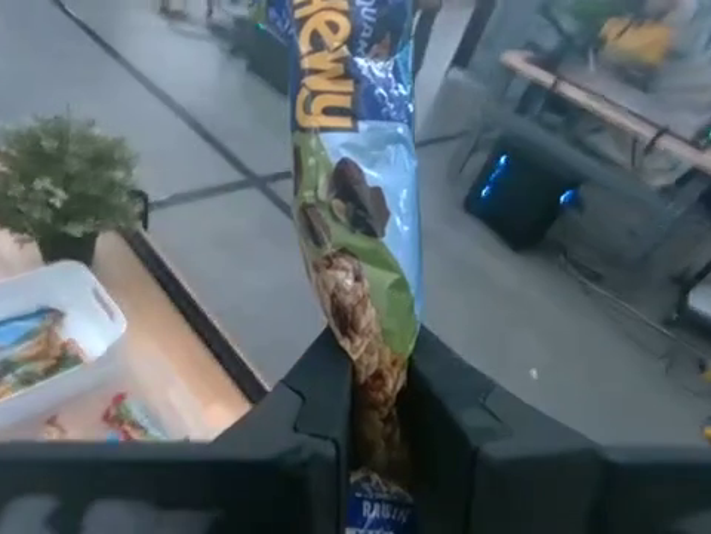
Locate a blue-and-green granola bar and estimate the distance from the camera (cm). (356, 177), 8.4 centimeters
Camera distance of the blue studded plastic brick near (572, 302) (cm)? I don't see any blue studded plastic brick in this image.
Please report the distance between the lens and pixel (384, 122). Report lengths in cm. The photo places pixel (384, 122) at a depth of 8.6 centimeters.
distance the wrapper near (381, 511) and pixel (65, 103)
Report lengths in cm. distance from the wrapper near (381, 511) to pixel (65, 103) is roughly 314.4 centimeters
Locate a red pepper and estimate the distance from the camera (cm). I don't see the red pepper anywhere in the frame.
